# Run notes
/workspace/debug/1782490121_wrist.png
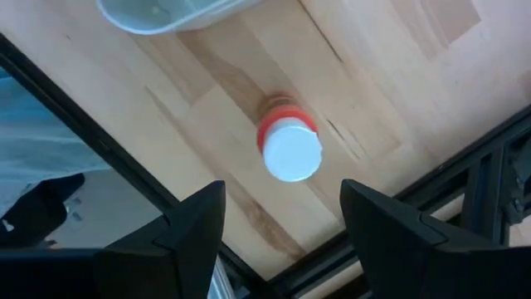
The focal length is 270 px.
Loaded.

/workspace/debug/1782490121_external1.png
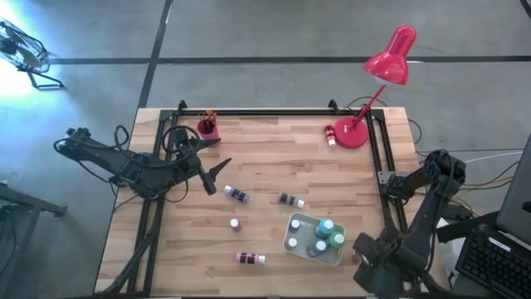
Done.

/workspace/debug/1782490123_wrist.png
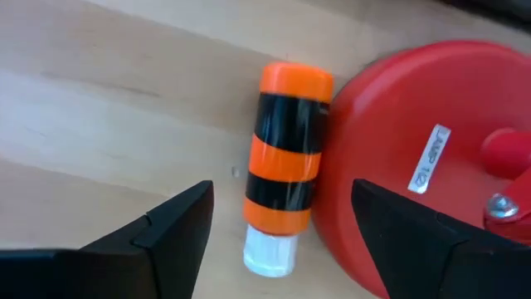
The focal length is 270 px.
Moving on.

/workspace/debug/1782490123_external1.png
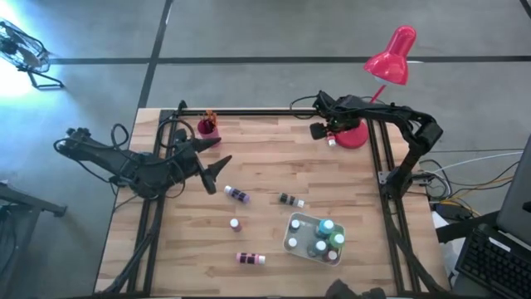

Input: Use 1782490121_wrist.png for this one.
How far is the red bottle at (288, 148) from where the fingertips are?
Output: ~0.021 meters
